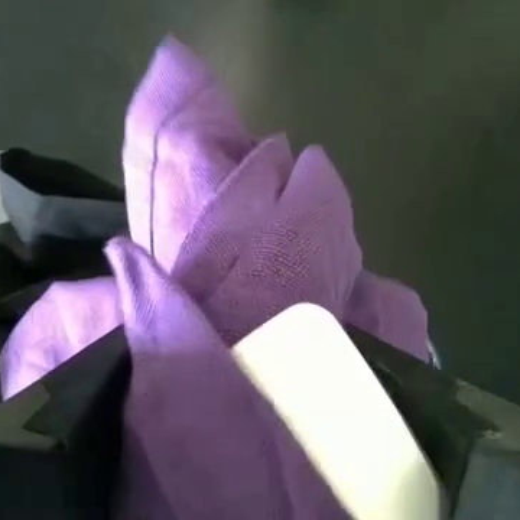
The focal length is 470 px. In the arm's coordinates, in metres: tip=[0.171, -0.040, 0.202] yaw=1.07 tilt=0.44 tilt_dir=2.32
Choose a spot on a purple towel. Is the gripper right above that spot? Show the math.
Purple towel: pixel (230, 239)
Where the gripper would land: (240, 346)
Offset right in the image ~ -0.004 m
Offset up in the image ~ 0.024 m
Image right, in the arm's axes = (cos(yaw), sin(yaw)) = (cos(1.07), sin(1.07)) = (0.480, 0.877)
Image up, in the arm's axes = (-sin(yaw), cos(yaw)) = (-0.877, 0.480)
Move = offset right * image right + offset up * image up = -0.004 * (0.480, 0.877) + 0.024 * (-0.877, 0.480) = (-0.023, 0.008) m
Goal = tip + move = (0.171, -0.040) + (-0.023, 0.008) = (0.148, -0.032) m
Length of the move = sqrt((-0.023)**2 + 0.008**2) = 0.024 m
Lined up (within 0.02 m)? 0.024 >= 0.02, so no
